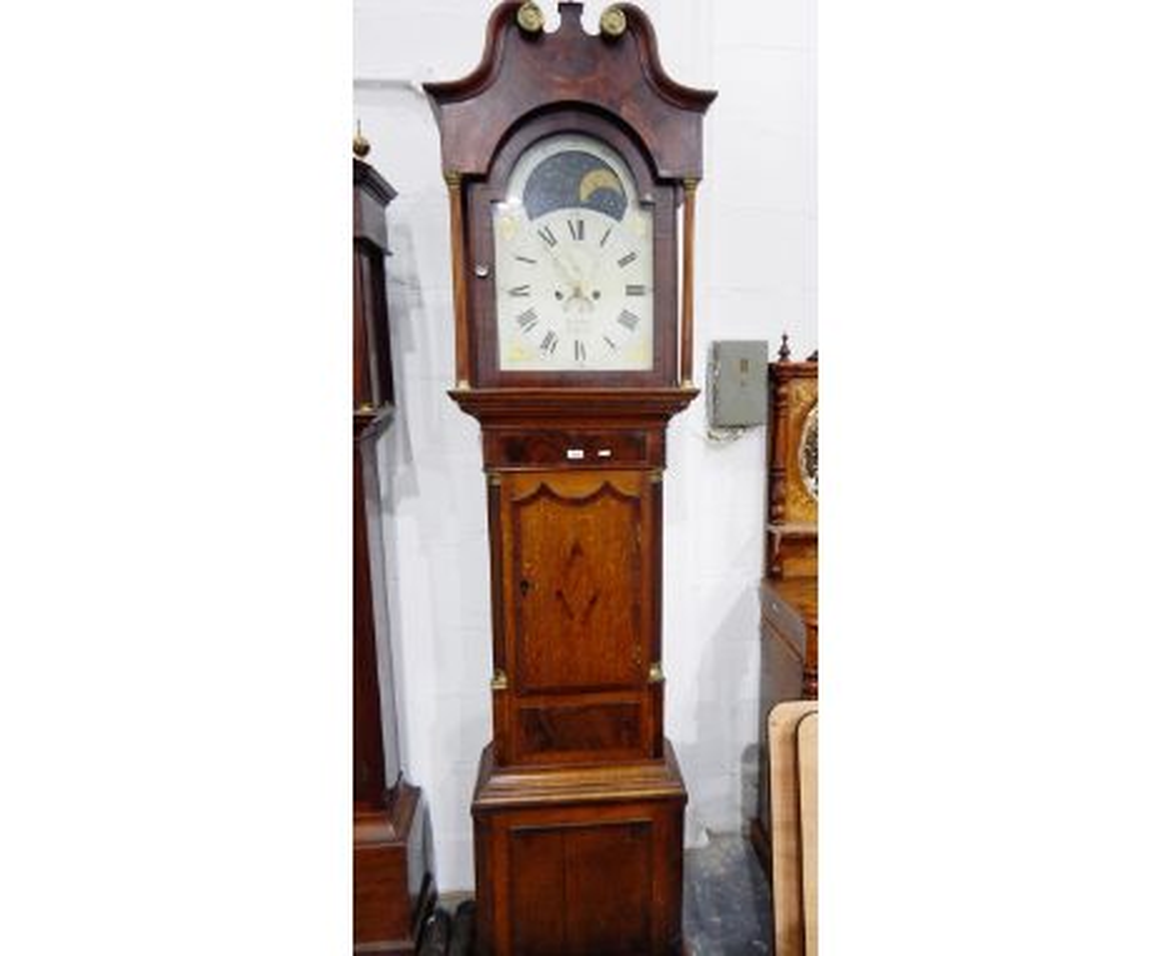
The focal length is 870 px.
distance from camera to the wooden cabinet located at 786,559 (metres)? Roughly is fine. about 2.2 meters
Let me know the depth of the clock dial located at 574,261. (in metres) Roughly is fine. about 1.7 meters
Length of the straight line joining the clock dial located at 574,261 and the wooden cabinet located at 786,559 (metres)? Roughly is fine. about 1.0 meters
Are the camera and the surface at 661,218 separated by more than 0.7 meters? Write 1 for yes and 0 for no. 1
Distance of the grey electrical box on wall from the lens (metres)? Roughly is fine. about 2.2 meters
